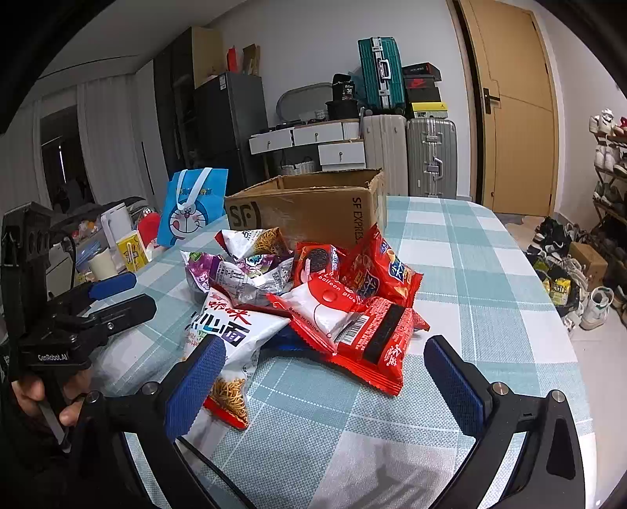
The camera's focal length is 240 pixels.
Say whether the surface at (432, 369) sits closer to the lens than the red packet @ (376, 341) does. True or false?
=> True
So how far is the yellow carton @ (133, 251) from the surface at (432, 369) (centimeters)? A rough figure will do.
=> 70 cm
Tell me how far it is between the white noodle bag @ (227, 333) and the red packet @ (376, 341). Report lengths in centimeters. A rough figure will do.
=> 11 cm
Could you tell me how far apart the surface at (271, 404) and the surface at (260, 444) really are (centimeters)? A rough figure will do.
=> 3 cm
Compared with the white noodle bag @ (227, 333), is the surface at (163, 181) closer to the camera? True or false?
=> False
Camera distance of the yellow carton @ (133, 251) (centimeters)? A rough figure will do.
=> 50 cm
